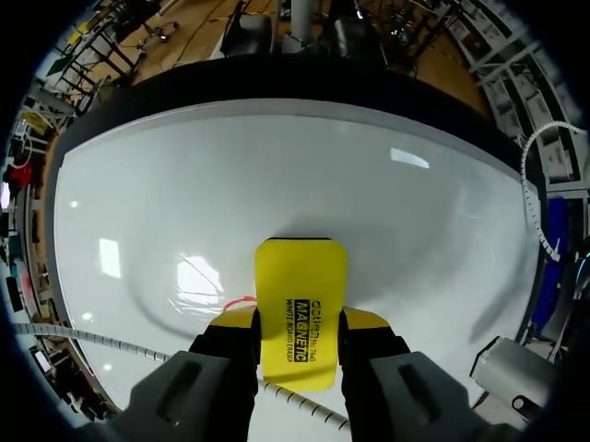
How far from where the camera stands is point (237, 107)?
0.12 m

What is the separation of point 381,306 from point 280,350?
0.274 feet

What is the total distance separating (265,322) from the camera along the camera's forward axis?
0.303 feet

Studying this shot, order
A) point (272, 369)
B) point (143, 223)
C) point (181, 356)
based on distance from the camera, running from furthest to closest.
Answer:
point (143, 223), point (272, 369), point (181, 356)

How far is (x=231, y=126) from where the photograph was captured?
0.412 ft

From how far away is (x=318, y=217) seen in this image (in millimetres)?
128

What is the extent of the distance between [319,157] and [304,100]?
4.9 cm

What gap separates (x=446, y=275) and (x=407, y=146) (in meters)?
0.12

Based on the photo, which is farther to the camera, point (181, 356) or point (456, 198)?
point (456, 198)

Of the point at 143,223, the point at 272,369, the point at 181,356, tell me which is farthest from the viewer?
the point at 143,223

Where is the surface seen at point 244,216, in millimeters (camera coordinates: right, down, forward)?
(-37, -6, 127)

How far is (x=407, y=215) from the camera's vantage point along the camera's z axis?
0.13 meters

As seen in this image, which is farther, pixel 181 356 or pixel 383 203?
pixel 383 203

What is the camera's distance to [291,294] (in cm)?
9.3

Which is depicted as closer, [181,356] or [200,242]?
[181,356]

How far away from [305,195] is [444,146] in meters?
0.14

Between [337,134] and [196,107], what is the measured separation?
0.12 m

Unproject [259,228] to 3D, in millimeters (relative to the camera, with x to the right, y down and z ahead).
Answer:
(-27, 2, 127)

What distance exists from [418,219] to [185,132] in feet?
0.65

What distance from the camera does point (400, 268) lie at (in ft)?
0.43

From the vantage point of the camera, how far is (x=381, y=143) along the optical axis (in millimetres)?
129

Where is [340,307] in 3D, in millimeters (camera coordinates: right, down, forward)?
(21, 42, 93)

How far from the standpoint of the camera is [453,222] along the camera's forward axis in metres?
0.13
